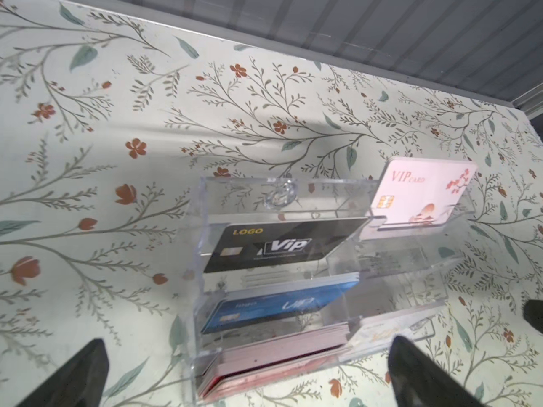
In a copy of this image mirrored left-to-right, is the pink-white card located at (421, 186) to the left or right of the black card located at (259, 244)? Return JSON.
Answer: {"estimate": "left"}
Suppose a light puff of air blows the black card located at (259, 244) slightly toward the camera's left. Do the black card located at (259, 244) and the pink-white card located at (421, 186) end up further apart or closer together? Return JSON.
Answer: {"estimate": "further apart"}
